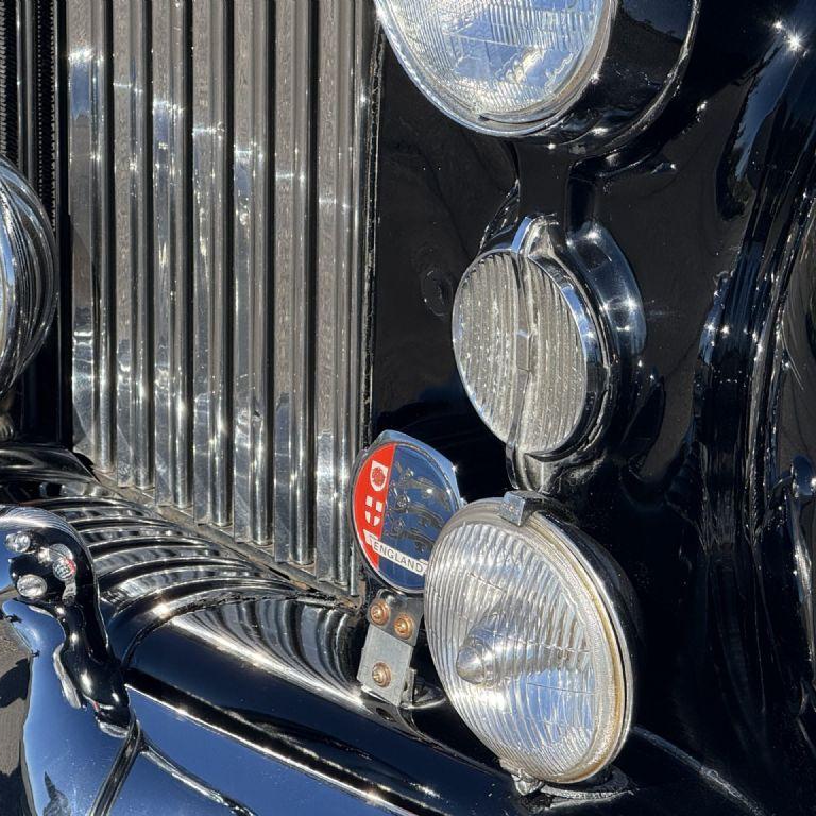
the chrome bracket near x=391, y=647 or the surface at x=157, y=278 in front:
chrome bracket near x=391, y=647
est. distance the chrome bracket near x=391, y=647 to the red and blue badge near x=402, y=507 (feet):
0.3
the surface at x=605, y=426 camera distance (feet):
3.8
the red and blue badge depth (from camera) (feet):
4.3
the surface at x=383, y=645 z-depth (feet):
4.3
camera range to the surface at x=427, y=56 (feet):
3.8
